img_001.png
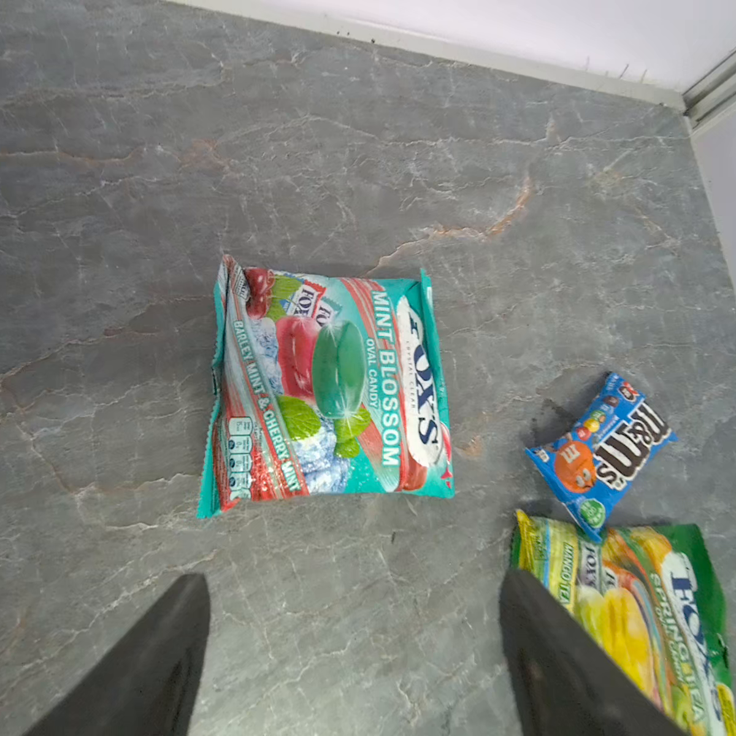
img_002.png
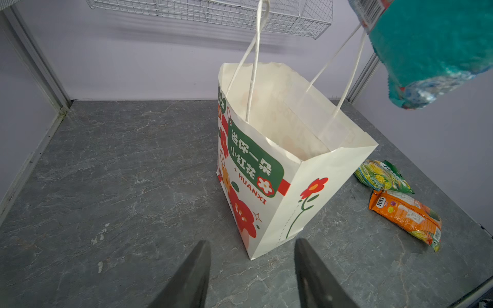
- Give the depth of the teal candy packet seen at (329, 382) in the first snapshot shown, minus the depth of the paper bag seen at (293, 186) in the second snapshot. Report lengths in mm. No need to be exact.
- 38 mm.
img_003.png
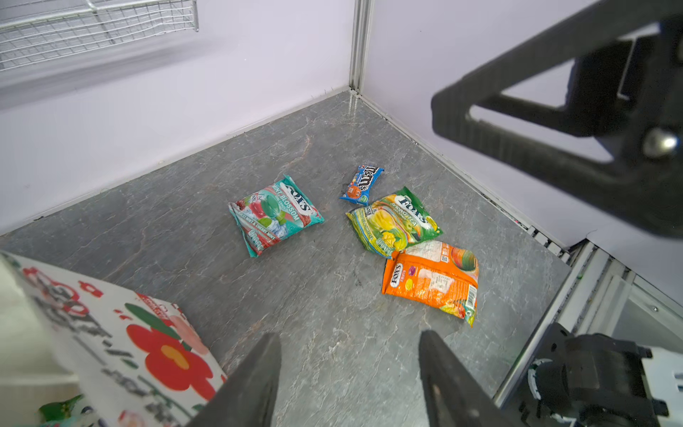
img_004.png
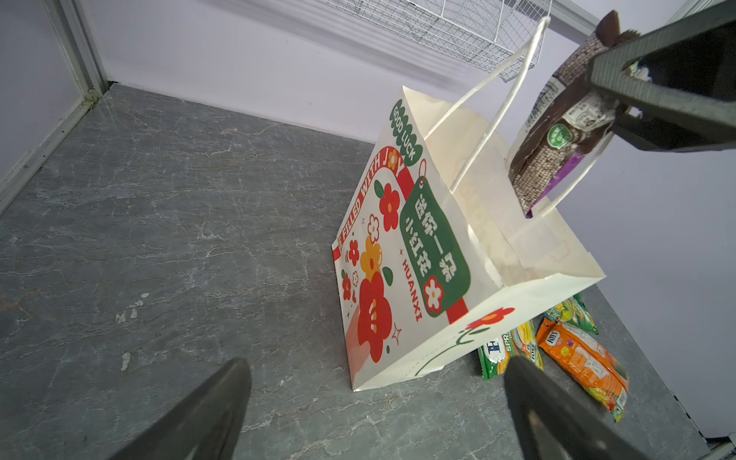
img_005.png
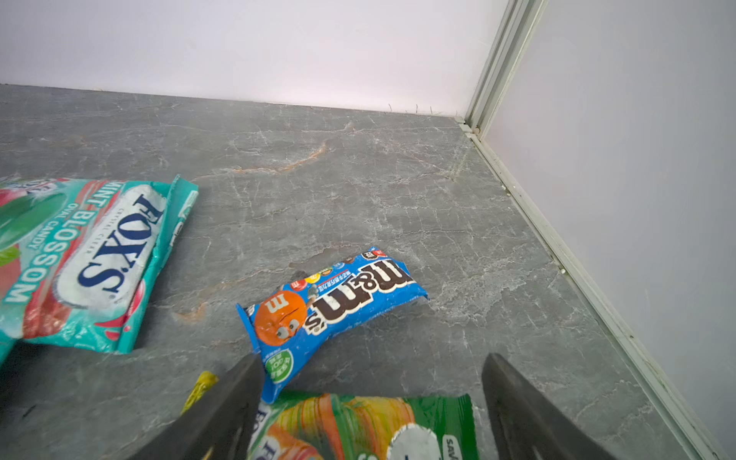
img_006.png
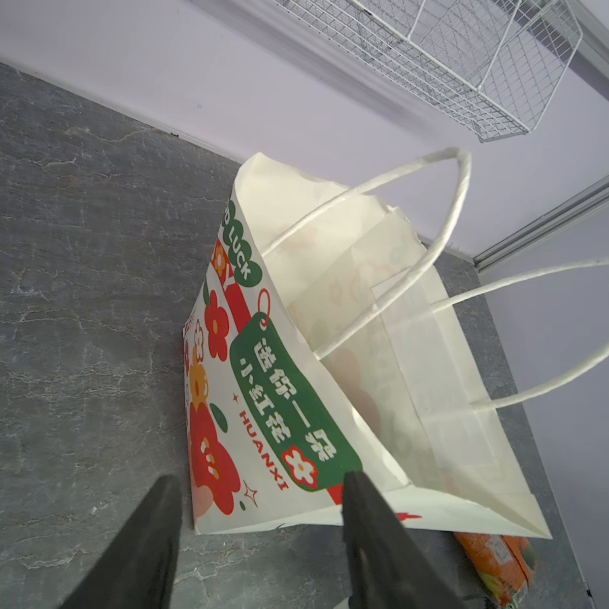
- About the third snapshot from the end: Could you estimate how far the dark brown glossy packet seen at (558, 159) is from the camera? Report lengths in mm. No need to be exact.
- 193 mm.
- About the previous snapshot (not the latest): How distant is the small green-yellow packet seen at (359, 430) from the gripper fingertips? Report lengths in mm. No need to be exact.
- 56 mm.
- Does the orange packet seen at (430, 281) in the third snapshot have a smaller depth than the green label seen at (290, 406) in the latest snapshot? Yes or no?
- No.
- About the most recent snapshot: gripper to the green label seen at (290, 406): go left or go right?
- Right.
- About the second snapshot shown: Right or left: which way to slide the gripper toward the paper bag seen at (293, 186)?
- Right.
